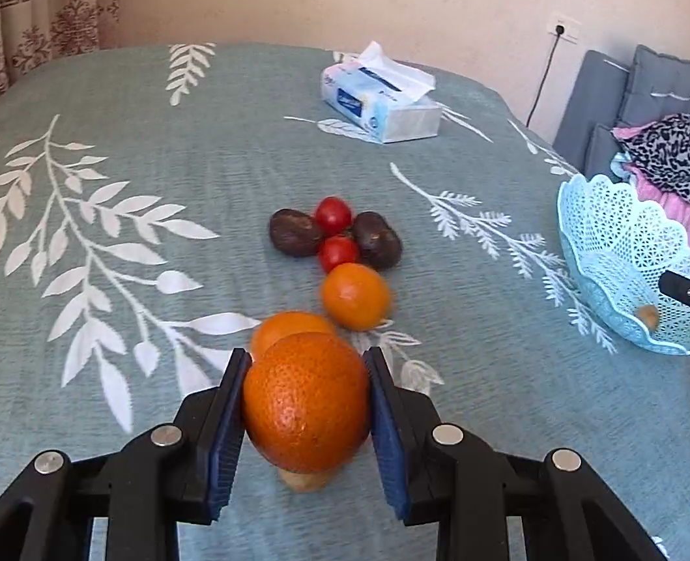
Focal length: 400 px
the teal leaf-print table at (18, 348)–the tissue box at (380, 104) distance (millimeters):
387
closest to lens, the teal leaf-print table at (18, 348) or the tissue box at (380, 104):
teal leaf-print table
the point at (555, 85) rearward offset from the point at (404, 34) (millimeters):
245
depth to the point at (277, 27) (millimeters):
999
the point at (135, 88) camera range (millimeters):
402
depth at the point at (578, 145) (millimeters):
1424
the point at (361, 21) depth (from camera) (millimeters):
1048
